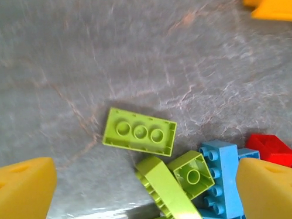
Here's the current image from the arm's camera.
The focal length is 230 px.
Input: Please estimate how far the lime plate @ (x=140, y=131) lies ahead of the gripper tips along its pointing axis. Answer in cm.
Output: 10.1
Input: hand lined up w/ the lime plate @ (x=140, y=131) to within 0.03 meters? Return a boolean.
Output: false
